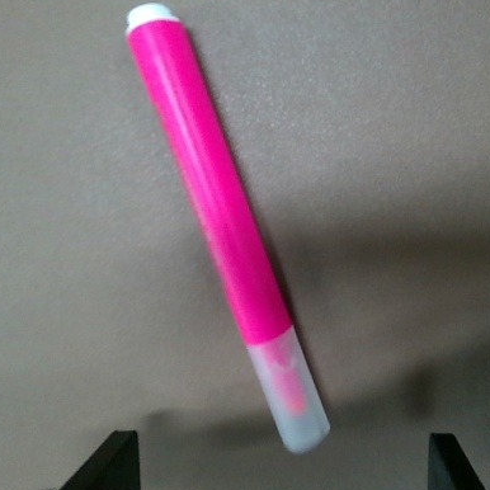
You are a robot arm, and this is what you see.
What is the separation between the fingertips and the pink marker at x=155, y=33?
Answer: about 5.1 in
